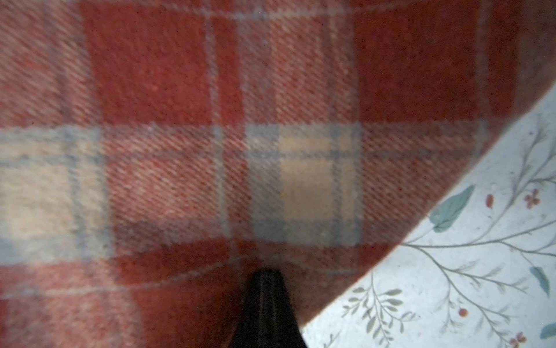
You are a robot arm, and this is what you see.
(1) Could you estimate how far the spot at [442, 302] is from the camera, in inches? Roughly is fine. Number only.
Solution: 5
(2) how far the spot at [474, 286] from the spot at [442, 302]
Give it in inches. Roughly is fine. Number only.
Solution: 1
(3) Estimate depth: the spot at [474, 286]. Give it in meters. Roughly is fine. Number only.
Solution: 0.13
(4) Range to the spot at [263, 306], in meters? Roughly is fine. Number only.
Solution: 0.07
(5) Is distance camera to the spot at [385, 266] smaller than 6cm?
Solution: no
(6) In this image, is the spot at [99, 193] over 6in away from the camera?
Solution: no
